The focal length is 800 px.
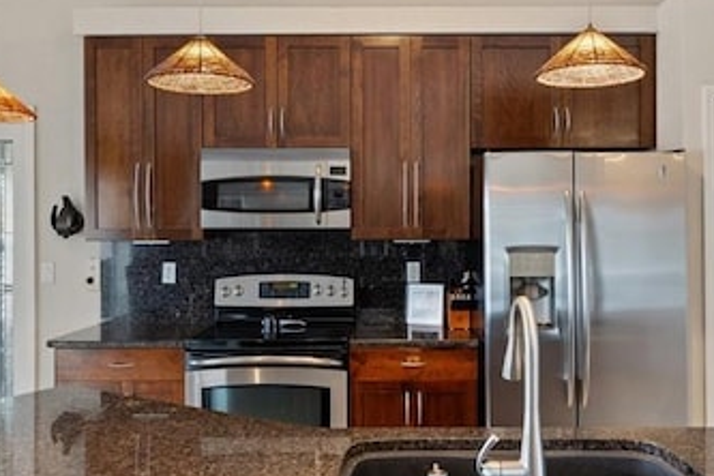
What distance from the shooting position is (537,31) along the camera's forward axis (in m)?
3.92

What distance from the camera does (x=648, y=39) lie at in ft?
12.8

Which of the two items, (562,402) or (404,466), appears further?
(562,402)

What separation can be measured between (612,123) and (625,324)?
1.08m

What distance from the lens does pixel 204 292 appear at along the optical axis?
14.1ft

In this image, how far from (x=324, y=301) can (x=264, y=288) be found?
32 centimetres

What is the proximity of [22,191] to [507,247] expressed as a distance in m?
2.62

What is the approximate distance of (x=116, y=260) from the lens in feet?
14.2

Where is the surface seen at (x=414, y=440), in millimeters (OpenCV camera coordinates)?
(134, 462, 1828)

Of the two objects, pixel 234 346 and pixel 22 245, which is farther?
pixel 22 245

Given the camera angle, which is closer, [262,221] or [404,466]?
[404,466]

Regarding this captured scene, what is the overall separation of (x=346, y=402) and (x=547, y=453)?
189cm

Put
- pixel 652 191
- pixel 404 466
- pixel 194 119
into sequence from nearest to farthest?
1. pixel 404 466
2. pixel 652 191
3. pixel 194 119

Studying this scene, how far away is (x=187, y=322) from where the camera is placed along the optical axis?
424 centimetres

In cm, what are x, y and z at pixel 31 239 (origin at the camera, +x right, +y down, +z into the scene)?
(-171, 1, 434)

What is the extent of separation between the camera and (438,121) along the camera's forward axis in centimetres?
392

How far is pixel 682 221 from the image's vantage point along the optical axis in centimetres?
334

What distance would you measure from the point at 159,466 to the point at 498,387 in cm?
207

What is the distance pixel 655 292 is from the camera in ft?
11.0

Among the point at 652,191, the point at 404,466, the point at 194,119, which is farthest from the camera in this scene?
the point at 194,119

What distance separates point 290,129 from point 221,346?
1.11 metres

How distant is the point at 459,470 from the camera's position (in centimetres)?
181

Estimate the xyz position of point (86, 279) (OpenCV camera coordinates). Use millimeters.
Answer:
(-1419, 221, 4320)
